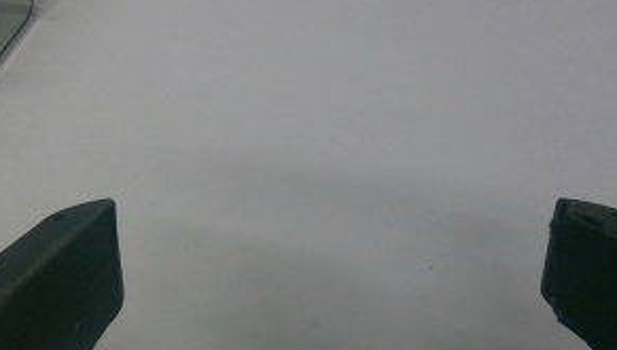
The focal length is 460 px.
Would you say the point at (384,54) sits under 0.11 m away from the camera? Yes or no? No
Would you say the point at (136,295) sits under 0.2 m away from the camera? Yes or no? Yes
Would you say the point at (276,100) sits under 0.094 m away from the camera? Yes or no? No
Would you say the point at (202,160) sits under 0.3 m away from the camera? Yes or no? Yes
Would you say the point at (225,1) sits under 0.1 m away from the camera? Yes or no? No
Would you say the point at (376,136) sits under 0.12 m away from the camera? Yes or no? No
